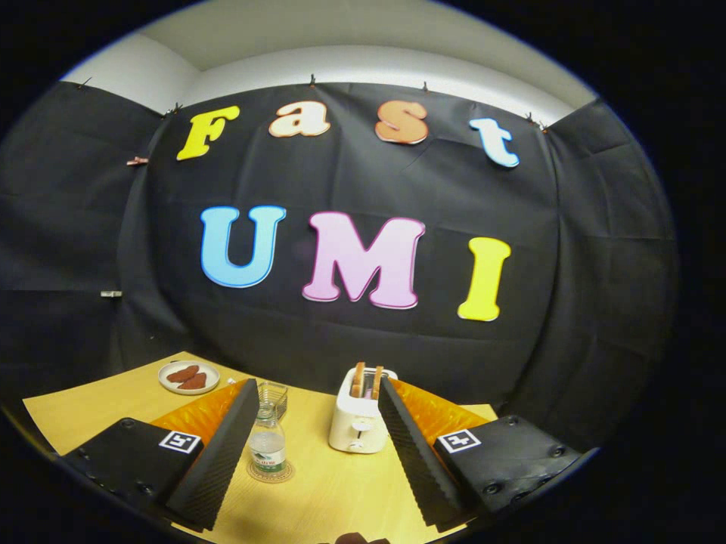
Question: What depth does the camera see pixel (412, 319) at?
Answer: 27.9 inches

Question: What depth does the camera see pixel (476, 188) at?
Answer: 29.2 inches

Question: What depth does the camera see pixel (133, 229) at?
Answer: 29.4 inches

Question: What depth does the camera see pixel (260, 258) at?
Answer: 28.5 inches

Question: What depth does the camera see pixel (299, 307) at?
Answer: 28.2 inches

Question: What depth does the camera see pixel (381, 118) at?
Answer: 30.2 inches

